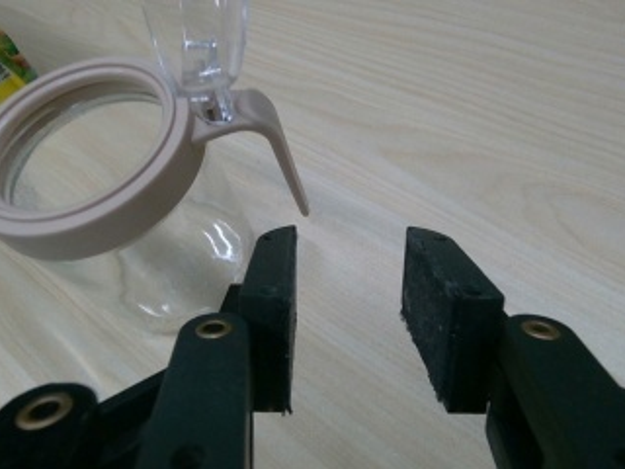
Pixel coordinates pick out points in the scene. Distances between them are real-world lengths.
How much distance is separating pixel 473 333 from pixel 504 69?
0.242 meters

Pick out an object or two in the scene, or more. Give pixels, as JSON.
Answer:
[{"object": "jar", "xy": [106, 184]}]

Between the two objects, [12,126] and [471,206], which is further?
[471,206]

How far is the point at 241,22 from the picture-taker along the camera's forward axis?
12.9 centimetres

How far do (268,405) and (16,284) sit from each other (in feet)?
0.697

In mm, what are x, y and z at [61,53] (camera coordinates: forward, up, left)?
(334, 144, 199)

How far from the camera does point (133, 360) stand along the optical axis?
7.73 inches

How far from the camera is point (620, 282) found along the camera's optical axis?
0.187 meters

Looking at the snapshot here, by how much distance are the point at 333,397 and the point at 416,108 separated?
173mm

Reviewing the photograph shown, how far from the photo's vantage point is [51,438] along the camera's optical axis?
52mm

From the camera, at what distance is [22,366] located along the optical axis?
0.202 metres

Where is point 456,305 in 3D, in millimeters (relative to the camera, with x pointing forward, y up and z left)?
(73, -12, -25)

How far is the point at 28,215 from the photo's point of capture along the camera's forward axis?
0.123 metres

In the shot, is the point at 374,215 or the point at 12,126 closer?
the point at 12,126

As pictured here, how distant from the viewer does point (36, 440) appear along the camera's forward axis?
2.04 inches

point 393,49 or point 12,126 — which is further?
point 393,49

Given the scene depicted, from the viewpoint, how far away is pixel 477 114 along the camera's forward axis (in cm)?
24.7
